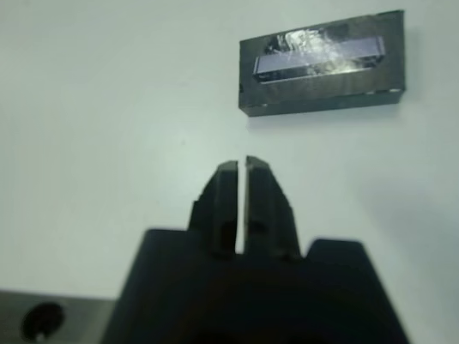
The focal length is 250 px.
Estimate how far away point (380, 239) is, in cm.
19.7
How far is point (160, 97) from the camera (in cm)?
27.2
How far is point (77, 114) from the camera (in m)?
0.32
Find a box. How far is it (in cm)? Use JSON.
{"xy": [341, 63], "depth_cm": 18.1}
